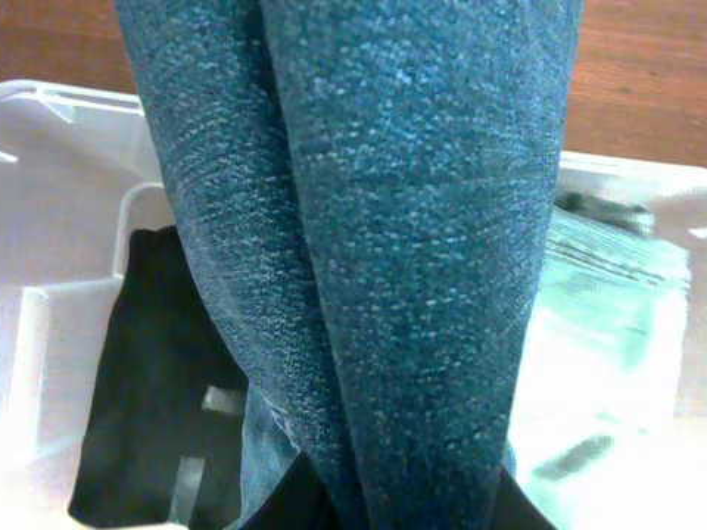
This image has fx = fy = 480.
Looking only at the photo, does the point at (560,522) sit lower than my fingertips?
yes
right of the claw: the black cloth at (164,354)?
no
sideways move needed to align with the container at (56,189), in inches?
left: 7.6 in
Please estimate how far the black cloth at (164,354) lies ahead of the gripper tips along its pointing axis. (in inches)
about 6.0 in
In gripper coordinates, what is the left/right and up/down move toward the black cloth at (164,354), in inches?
left: 5.4 in; down: 3.7 in
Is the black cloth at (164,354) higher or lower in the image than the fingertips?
higher
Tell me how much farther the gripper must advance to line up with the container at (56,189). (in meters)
about 0.184 m
